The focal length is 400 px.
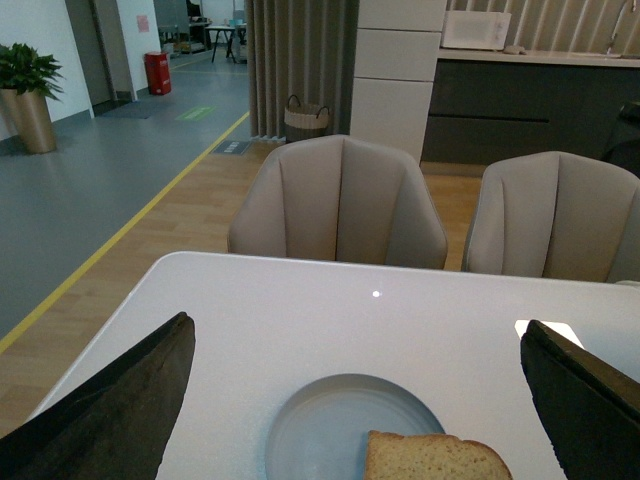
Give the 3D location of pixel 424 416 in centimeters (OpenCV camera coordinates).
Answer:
(12.2, 19.8, 45.9)

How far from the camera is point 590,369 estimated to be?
0.079m

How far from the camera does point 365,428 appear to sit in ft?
1.483

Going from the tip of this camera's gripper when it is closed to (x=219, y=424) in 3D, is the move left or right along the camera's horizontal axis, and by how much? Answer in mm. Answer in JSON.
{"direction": "left", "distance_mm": 125}

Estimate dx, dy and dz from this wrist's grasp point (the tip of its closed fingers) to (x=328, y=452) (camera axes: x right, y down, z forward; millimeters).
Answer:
(1, 201, 325)

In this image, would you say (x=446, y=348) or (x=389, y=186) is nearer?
(x=446, y=348)

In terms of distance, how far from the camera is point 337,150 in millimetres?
886

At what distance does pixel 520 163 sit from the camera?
870 millimetres

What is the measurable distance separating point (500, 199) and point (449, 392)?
50.7 cm

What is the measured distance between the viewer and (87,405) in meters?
0.067

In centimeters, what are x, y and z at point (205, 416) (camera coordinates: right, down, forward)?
(-13.6, 20.4, 47.4)

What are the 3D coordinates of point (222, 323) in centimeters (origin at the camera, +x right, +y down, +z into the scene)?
(-15.2, 12.3, 62.8)

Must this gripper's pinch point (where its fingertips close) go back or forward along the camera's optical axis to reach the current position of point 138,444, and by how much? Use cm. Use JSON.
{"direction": "back", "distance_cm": 2.5}

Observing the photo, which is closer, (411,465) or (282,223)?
(411,465)

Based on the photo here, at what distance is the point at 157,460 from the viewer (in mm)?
85

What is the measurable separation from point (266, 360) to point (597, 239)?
2.548 ft

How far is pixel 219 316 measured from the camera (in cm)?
64.2

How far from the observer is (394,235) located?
2.948 ft

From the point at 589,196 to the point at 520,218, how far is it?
0.518 ft

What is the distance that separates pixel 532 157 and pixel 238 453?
0.834m

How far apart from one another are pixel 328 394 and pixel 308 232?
1.572 feet

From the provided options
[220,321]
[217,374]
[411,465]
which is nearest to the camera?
[411,465]

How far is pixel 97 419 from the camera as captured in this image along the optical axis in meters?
0.065

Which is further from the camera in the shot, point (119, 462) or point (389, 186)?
point (389, 186)

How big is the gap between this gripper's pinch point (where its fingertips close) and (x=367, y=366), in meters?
0.474

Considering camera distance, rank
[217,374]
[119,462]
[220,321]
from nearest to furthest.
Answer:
[119,462] < [217,374] < [220,321]

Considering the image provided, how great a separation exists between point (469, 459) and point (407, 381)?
14.6 cm
